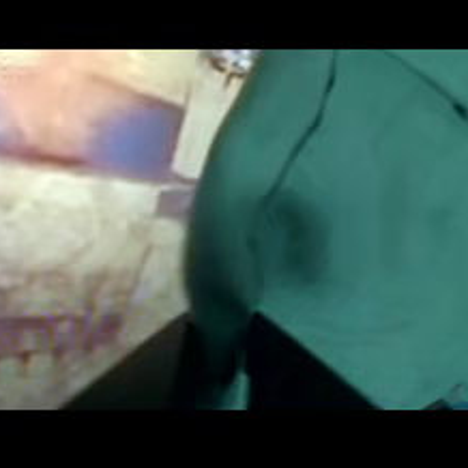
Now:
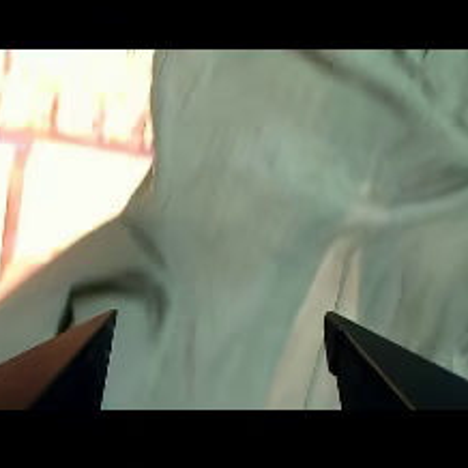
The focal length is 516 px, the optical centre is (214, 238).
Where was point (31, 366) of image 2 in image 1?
on the gripper
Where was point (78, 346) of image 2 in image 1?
on the gripper
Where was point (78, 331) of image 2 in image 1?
on the gripper
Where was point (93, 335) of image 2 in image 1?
on the gripper
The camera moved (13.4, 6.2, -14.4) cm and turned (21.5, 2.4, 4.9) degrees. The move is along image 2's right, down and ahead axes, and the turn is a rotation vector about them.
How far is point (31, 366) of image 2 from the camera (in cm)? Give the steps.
Match in image 1: it moves with the camera, so can't triangulate
Depth by eye: about 12.3 cm
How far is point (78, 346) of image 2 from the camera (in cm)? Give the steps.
Match in image 1: it moves with the camera, so can't triangulate
Depth by eye: about 14.2 cm
